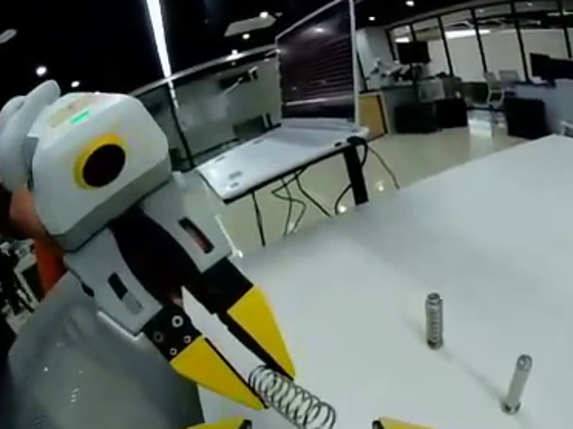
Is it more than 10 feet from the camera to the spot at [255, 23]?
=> Yes
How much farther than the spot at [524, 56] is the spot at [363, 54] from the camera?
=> It's 5.1 feet deeper.
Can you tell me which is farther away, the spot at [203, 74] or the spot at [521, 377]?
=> the spot at [203, 74]
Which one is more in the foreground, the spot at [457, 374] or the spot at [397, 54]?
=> It looks like the spot at [457, 374] is nearer.
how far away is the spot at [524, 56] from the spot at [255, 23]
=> Approximately 14.7 feet.
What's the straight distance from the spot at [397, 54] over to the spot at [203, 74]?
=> Roughly 10.8 feet.
